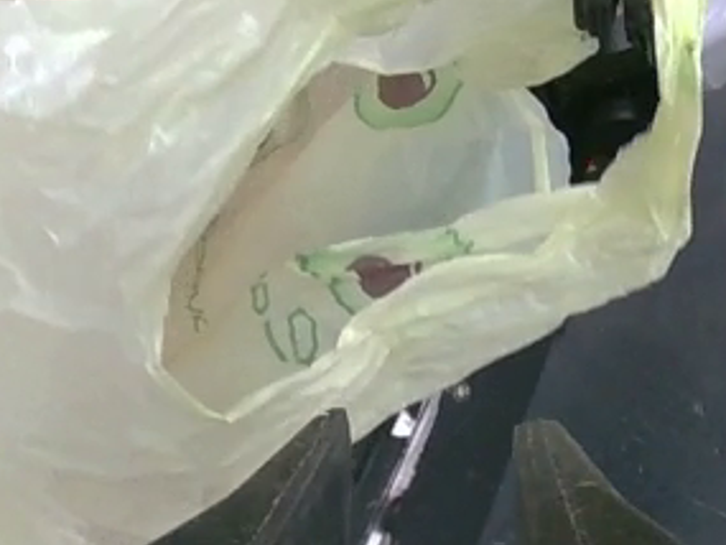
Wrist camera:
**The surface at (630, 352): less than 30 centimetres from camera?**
Nope.

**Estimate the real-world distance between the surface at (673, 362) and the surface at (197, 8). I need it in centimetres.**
56.6

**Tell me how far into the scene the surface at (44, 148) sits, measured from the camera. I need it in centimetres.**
17.0

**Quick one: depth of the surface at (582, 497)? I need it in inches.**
4.2

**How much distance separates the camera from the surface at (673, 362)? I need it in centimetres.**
66.4

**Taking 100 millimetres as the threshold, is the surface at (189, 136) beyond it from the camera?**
Yep.

